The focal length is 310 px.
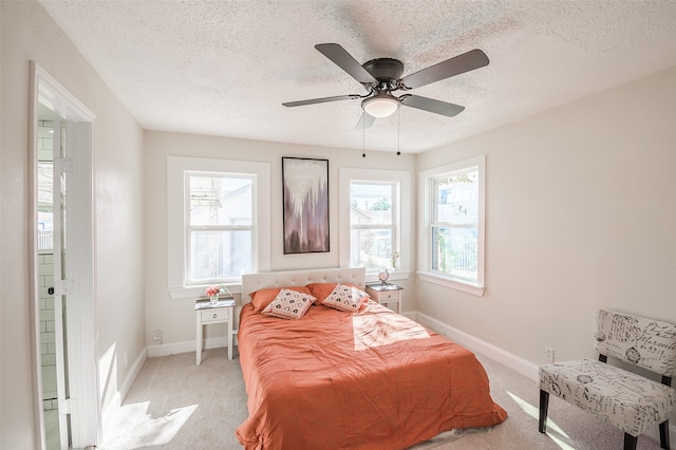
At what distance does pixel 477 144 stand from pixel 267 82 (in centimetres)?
255

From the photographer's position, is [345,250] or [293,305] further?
[345,250]

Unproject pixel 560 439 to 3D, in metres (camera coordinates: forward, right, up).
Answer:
(2.14, 1.53, -1.48)

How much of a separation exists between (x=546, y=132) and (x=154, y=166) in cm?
406

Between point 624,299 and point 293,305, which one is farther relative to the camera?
point 293,305

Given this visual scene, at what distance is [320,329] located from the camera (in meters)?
2.89

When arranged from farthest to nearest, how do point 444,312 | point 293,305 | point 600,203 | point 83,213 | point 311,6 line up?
point 444,312 > point 293,305 > point 600,203 > point 83,213 > point 311,6

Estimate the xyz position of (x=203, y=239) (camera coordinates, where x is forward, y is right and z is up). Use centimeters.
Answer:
(377, -164, -17)

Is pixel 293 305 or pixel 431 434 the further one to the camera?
pixel 293 305

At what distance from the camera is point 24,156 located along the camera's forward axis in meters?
1.33

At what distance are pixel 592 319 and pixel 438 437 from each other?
1602 millimetres

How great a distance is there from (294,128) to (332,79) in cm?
125

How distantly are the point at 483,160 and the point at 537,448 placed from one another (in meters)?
2.70

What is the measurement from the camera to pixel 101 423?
2129 mm

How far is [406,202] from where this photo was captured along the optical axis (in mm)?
4668

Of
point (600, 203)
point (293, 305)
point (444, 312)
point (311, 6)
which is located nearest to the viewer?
point (311, 6)

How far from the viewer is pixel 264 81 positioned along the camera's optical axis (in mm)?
2277

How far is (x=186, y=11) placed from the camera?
152 cm

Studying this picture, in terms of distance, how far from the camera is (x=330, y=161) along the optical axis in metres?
4.25

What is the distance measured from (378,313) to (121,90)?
3.07m

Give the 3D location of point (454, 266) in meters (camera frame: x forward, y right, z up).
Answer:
(4.15, 1.56, -0.56)

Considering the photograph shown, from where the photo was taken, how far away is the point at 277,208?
13.1ft

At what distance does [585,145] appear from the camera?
102 inches
